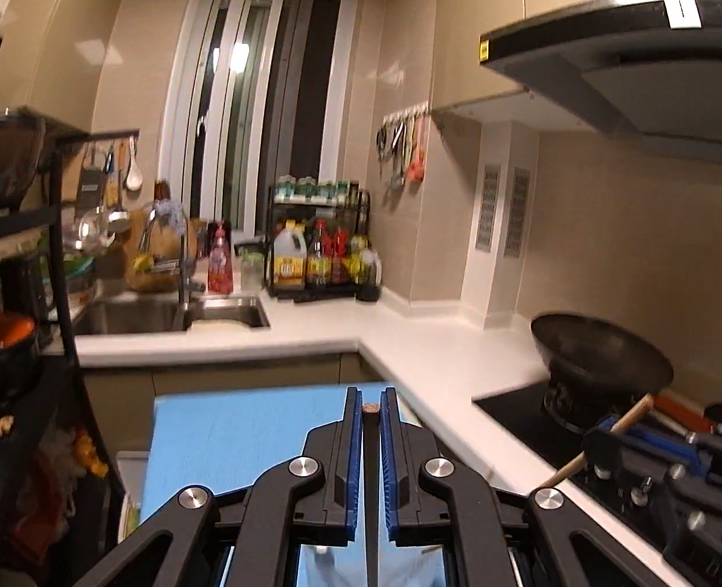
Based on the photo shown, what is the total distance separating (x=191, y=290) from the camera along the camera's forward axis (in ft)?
4.02

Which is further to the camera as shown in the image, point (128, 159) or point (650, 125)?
point (128, 159)

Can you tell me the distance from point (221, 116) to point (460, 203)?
41.20 inches

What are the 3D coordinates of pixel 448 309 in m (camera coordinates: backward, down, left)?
(-1.255, 0.055, -0.314)

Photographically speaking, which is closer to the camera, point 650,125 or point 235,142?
point 650,125

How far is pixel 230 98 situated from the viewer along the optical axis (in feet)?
4.23

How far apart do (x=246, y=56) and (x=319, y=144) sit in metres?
0.55

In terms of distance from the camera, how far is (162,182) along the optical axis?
1212mm

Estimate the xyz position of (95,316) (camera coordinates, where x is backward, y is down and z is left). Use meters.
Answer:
(-1.009, 0.071, 0.952)

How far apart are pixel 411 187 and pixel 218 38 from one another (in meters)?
1.11

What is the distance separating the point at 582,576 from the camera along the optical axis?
0.04 meters

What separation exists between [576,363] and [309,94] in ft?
4.75

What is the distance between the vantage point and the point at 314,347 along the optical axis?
0.97 m

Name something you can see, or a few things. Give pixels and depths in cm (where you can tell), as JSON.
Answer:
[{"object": "wooden chopstick", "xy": [370, 539]}, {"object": "clear glass cup", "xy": [366, 586]}, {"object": "white counter", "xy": [430, 355], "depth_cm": 93.6}]

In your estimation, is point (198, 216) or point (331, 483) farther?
point (198, 216)

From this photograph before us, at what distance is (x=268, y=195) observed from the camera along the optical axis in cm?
136.4

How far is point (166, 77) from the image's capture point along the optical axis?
1.08 meters

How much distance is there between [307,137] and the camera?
144.9 centimetres
